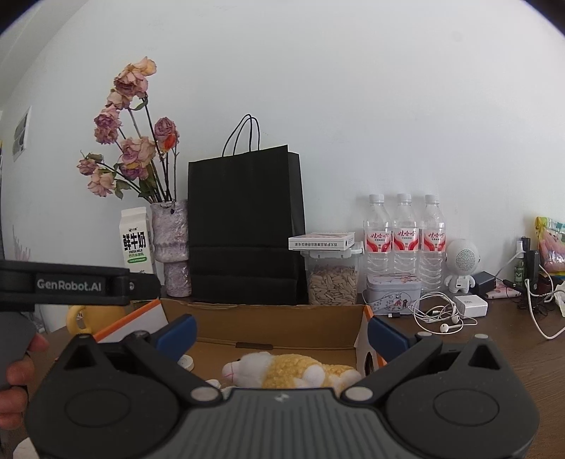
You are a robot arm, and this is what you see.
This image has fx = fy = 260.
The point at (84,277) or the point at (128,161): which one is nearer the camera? The point at (84,277).
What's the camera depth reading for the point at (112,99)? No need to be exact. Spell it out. Forty-four centimetres.
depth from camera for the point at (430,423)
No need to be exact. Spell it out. Four centimetres.
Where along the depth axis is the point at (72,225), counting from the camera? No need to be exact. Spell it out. Eighty-nine centimetres.
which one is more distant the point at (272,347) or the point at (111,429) The point at (272,347).
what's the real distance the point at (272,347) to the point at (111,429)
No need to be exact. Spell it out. Thirty-five centimetres.
